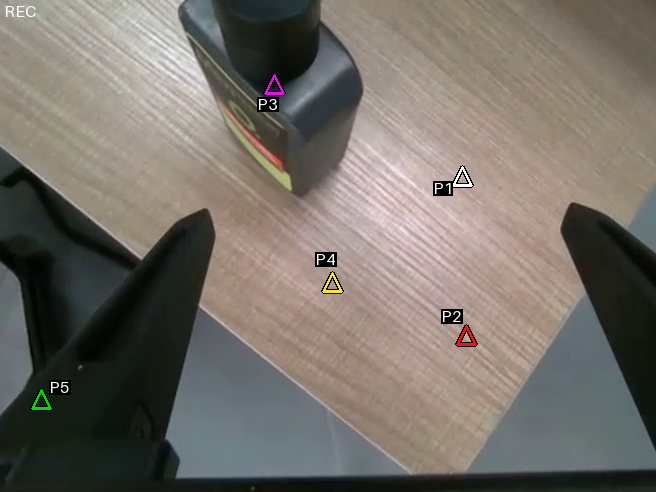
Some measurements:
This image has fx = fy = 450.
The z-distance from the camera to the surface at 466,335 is 24.7 centimeters.
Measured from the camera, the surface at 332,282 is 24.6 centimeters away.
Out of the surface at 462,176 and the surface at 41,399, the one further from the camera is the surface at 462,176.
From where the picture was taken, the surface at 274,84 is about 15.6 centimeters away.
